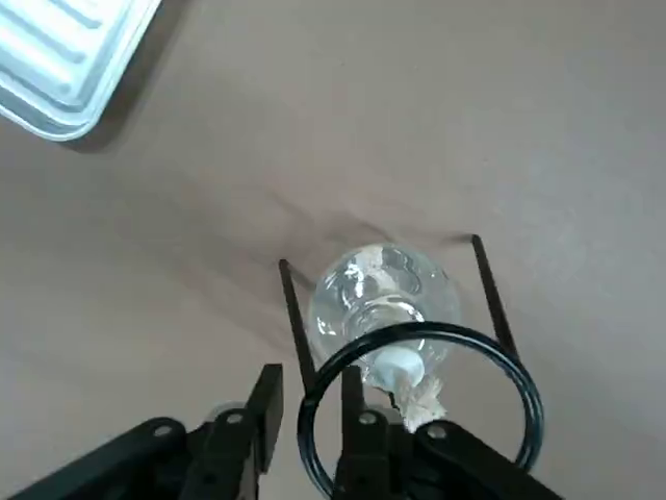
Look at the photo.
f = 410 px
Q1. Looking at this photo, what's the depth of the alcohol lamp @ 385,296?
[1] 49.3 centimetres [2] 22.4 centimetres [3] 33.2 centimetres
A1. 2

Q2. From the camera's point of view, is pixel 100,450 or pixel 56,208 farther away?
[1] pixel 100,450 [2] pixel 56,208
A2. 2

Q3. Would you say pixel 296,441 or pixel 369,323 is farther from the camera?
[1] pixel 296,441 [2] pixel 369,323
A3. 1

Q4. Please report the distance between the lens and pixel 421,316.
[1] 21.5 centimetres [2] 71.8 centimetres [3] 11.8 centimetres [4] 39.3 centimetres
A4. 1

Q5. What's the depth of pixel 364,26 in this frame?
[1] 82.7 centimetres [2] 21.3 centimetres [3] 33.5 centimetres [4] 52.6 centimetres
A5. 2

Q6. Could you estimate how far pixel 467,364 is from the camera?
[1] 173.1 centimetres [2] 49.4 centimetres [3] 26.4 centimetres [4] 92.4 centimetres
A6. 3

